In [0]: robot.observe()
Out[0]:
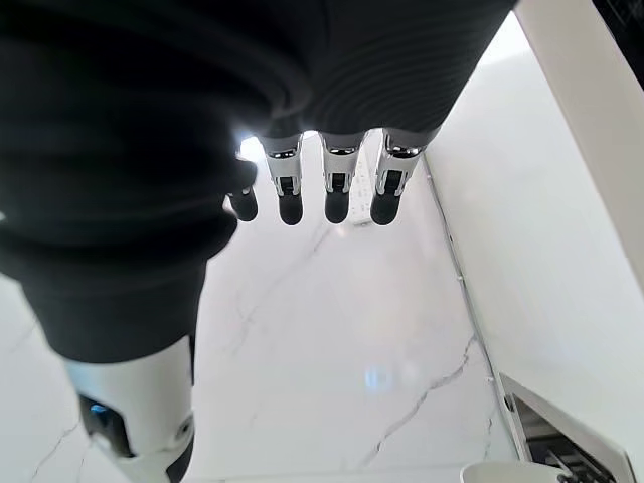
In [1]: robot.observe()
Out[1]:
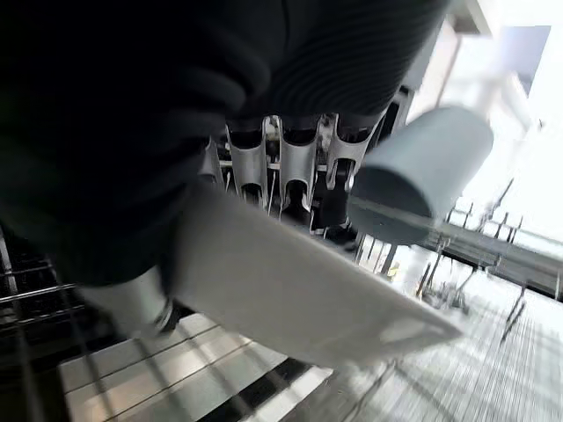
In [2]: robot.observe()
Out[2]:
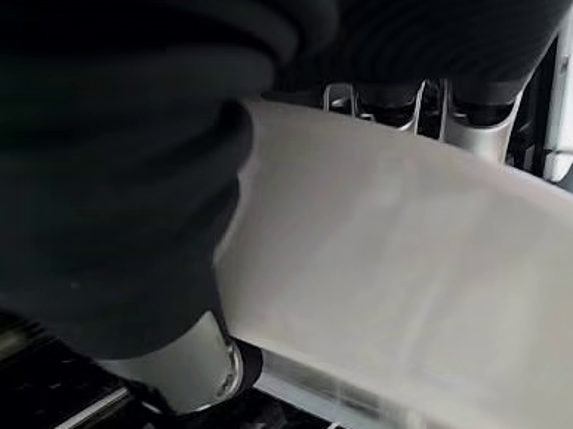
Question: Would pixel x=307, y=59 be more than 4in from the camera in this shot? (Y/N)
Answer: N.

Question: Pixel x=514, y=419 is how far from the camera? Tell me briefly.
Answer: Close to 3.3in.

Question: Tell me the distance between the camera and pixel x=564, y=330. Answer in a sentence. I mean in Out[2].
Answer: It's about 3.1in away.

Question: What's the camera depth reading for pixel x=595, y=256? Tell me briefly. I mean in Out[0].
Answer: Depth: 8.1in.

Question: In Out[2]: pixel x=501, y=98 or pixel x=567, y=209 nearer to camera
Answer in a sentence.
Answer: Pixel x=567, y=209 is the nearer one.

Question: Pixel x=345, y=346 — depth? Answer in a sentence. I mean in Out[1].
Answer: Pixel x=345, y=346 sits about 4.6in away.

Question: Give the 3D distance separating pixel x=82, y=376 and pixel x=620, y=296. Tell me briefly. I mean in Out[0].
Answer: Around 10.6in.

